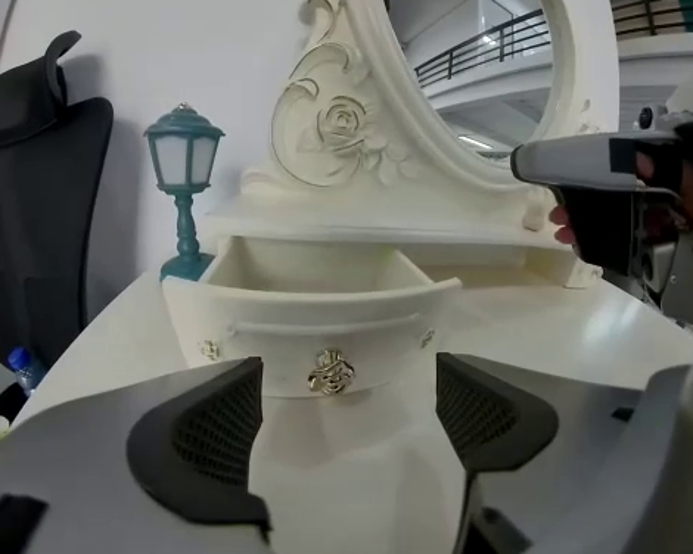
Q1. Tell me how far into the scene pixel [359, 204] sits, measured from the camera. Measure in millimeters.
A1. 287 millimeters

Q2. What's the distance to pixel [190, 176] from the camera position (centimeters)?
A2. 16.6 centimeters

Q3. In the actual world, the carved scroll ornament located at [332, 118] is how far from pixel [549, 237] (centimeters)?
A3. 36.4 centimeters

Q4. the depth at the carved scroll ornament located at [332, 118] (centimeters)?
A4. 21.3 centimeters

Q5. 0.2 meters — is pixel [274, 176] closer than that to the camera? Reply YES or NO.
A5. NO

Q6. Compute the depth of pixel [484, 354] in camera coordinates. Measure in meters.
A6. 0.191 meters

